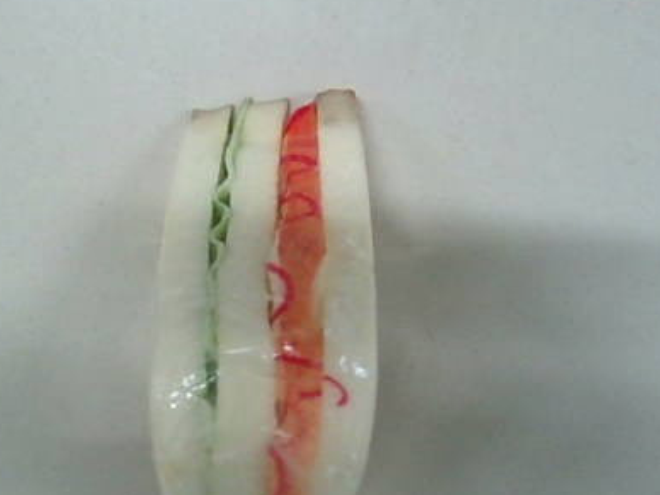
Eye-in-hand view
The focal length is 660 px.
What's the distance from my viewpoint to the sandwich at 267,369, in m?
0.129 meters
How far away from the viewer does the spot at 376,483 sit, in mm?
212 millimeters
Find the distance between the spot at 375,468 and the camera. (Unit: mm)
211 millimeters
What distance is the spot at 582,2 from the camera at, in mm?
185 millimeters
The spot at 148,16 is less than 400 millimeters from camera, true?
yep
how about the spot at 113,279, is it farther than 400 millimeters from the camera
nope
